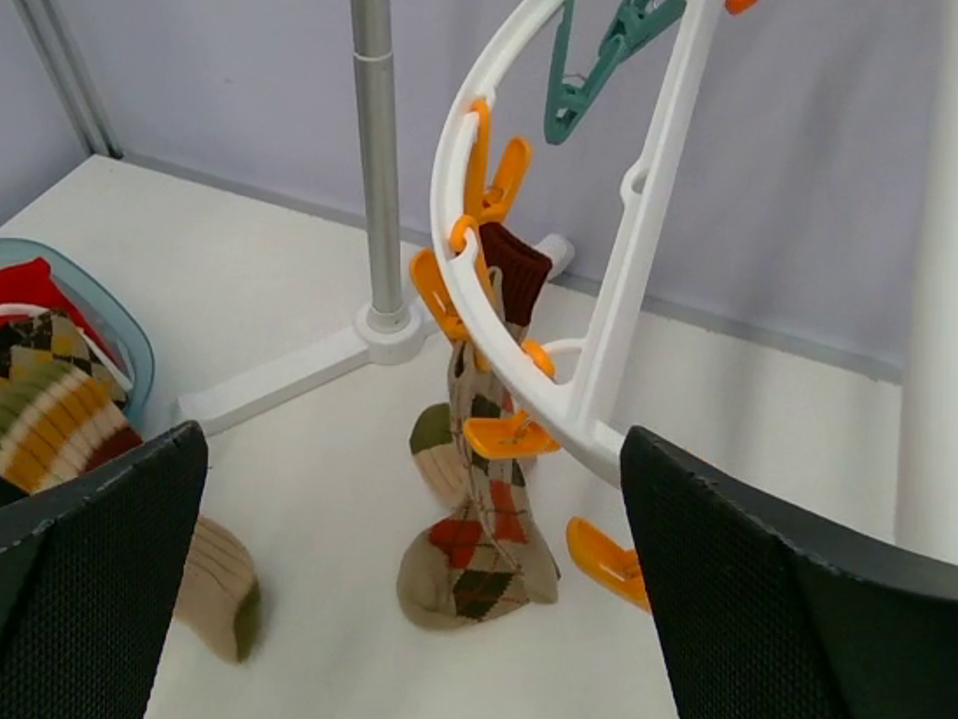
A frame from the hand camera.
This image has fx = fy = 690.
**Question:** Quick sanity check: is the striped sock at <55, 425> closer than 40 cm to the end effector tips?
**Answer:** Yes.

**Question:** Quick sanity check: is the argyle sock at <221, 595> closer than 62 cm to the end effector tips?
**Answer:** Yes.

